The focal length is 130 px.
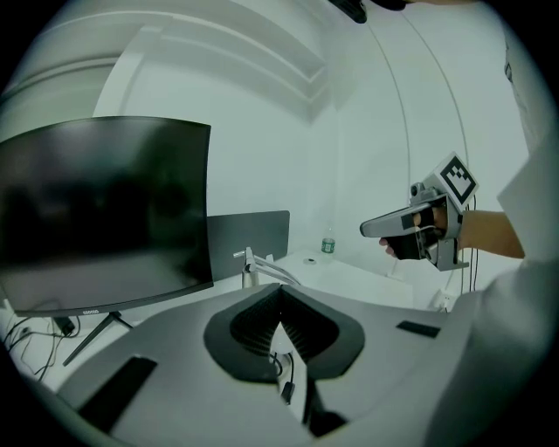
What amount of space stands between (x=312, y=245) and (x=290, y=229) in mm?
217

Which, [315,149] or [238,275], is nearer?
[238,275]

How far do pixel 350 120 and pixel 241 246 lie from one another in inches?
35.17

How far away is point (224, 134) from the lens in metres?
0.410

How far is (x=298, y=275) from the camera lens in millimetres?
533

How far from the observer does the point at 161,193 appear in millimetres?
181

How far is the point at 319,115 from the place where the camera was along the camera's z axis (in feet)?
2.234

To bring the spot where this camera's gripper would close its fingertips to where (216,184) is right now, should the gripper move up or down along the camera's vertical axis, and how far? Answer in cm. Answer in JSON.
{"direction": "up", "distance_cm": 18.6}

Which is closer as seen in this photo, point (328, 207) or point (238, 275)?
point (238, 275)

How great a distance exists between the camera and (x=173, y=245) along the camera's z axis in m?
0.214

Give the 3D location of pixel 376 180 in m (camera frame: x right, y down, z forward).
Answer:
(0.503, -0.219, 0.580)

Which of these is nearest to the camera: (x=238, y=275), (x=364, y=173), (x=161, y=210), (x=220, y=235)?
(x=161, y=210)

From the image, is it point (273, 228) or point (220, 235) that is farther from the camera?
point (273, 228)

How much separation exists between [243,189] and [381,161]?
27.45 inches

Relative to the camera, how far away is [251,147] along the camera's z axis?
0.495 m

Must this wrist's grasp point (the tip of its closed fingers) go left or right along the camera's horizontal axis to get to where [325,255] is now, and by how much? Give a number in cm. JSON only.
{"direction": "right", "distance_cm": 21.4}

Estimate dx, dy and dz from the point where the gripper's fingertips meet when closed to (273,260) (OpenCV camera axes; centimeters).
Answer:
(-3.8, 13.0, 50.1)

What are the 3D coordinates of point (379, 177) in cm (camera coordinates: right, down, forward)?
(51.4, -23.1, 56.9)

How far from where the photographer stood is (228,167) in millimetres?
447

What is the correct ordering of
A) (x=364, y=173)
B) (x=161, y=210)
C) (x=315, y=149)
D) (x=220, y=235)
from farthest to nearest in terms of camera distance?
1. (x=315, y=149)
2. (x=364, y=173)
3. (x=220, y=235)
4. (x=161, y=210)

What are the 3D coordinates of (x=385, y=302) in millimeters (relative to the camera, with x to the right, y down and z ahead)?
(366, 279, 342)

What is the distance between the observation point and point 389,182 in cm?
54.2

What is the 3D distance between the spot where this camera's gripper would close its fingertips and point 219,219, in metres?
0.363

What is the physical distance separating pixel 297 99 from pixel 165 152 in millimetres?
806

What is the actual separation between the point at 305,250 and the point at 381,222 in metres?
0.648

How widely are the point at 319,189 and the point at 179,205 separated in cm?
71.3

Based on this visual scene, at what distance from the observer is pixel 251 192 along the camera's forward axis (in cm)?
53.2
